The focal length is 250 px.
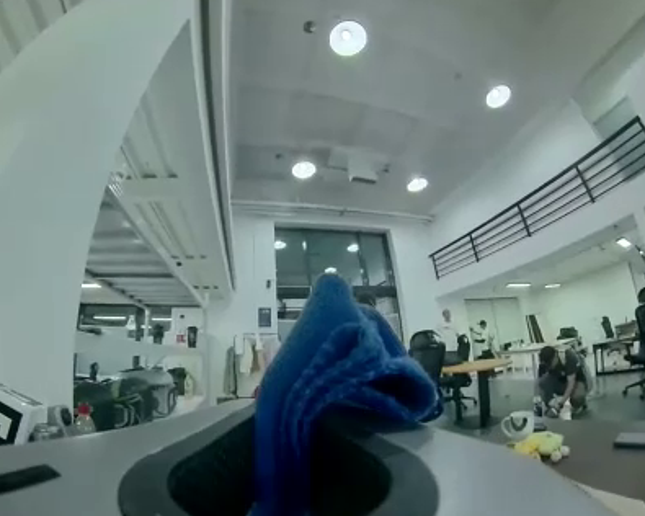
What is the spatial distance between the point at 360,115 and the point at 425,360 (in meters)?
5.02

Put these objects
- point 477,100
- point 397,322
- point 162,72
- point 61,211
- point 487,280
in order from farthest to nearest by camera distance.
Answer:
point 397,322 → point 487,280 → point 477,100 → point 162,72 → point 61,211

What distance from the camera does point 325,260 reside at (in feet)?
21.70

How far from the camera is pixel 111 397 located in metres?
0.69

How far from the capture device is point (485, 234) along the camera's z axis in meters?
5.54

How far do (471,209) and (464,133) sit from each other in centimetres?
189.5

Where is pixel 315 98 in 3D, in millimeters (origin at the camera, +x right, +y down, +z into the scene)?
(-55, -3289, 4669)

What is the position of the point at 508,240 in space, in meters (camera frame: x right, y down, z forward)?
(4.134, -0.433, 4.931)

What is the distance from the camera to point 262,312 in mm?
5355

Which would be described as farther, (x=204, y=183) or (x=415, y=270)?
(x=415, y=270)

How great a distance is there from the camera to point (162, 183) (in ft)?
5.95

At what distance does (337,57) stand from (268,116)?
185.4cm

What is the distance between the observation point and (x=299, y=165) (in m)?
5.15

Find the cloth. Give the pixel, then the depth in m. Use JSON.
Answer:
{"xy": [327, 350], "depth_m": 0.082}

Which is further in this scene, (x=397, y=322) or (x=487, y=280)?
(x=397, y=322)

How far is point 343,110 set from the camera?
195.52 inches

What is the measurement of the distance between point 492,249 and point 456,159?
8.304ft

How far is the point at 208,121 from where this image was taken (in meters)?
1.49
